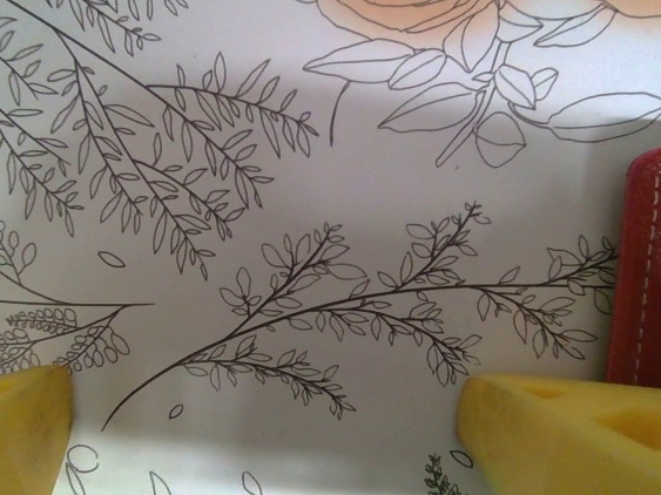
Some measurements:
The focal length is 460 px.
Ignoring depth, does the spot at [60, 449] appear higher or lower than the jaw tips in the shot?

lower

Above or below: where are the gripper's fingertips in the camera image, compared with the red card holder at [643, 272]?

below

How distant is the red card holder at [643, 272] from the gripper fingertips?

approx. 6.4 centimeters

